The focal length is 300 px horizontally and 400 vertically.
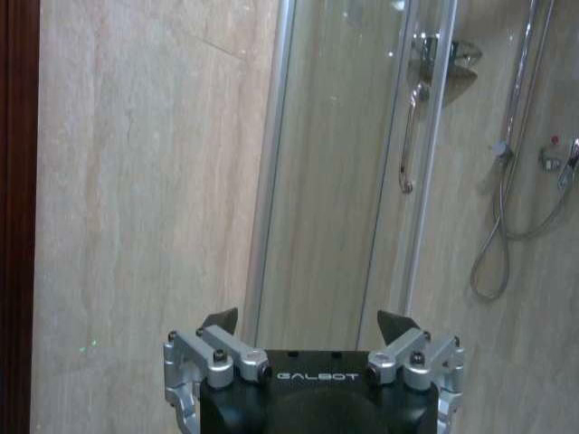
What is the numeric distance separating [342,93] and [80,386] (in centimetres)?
76.5

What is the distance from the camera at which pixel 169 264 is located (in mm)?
726

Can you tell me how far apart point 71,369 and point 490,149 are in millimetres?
1452

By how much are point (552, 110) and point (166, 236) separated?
1.30 meters

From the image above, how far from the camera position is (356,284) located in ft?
2.05

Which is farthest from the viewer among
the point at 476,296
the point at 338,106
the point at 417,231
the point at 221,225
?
the point at 476,296

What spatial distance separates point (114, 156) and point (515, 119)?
1.33 m

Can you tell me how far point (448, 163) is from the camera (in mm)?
1285

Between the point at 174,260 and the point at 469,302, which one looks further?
the point at 469,302

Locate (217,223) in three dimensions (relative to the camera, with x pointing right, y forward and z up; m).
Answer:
(-0.205, 0.792, -0.005)

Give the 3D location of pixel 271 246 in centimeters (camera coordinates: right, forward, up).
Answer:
(-6.2, 84.0, -5.4)

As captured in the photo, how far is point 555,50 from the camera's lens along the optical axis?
1022 millimetres

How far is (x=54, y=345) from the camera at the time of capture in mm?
601

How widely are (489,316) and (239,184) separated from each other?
3.421 feet

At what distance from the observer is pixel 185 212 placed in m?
0.73

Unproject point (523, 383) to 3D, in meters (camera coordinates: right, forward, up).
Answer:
(0.839, 1.060, -0.445)

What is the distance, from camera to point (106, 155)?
1.988 ft

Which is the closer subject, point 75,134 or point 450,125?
point 75,134

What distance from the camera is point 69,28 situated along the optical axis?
1.763 feet

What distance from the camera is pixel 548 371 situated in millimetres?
1011

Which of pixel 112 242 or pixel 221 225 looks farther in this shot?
pixel 221 225

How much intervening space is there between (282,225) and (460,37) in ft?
3.45

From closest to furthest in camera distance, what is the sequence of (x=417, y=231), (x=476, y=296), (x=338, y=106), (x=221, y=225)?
(x=417, y=231)
(x=338, y=106)
(x=221, y=225)
(x=476, y=296)
